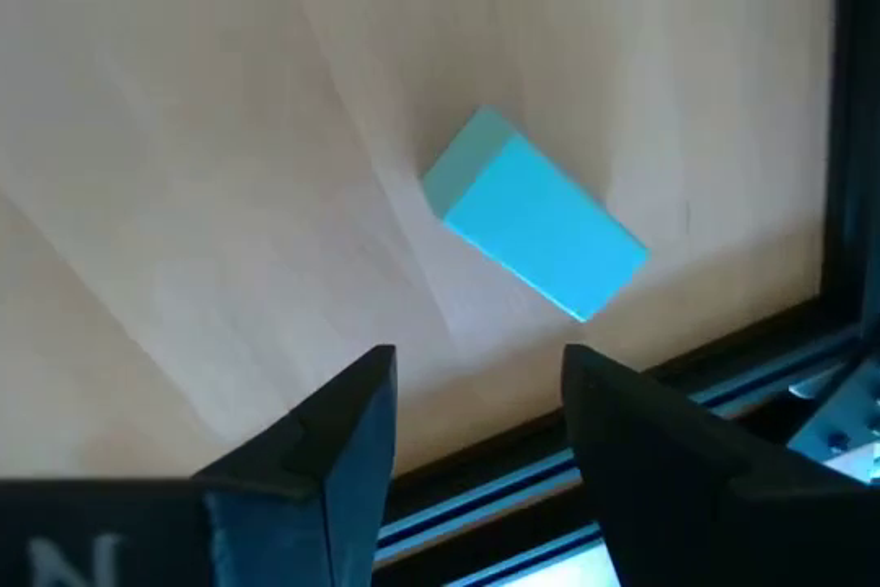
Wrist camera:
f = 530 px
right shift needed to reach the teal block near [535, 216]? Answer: Yep.
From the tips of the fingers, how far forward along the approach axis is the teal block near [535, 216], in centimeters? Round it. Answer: 5 centimeters.
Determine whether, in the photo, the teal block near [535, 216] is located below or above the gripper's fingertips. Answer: Above.
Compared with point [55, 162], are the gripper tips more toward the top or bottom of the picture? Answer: Bottom.
